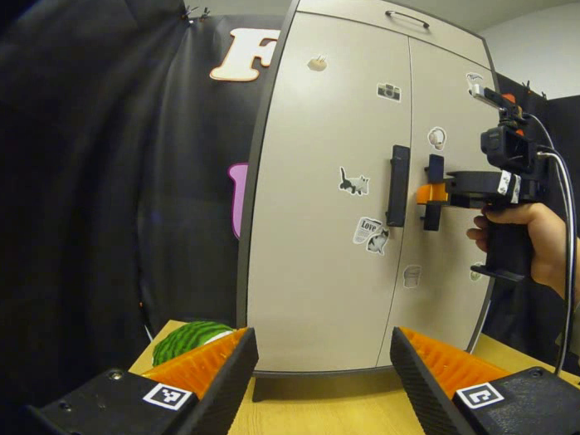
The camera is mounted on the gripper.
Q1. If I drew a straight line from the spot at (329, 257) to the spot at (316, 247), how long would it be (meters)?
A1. approx 0.028 metres

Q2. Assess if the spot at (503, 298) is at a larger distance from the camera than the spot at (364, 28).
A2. Yep

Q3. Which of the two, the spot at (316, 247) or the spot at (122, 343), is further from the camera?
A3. The more distant is the spot at (122, 343).

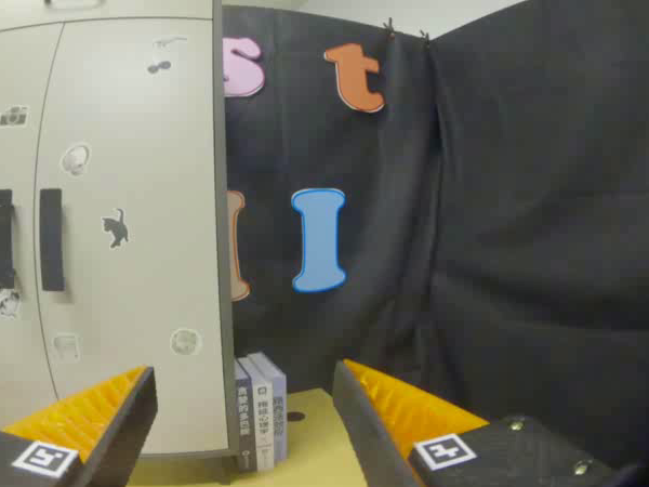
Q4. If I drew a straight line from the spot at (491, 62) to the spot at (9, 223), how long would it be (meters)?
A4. approx 1.210 metres

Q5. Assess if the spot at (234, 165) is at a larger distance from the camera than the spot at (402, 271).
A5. Nope

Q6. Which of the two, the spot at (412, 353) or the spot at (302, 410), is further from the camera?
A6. The more distant is the spot at (412, 353).

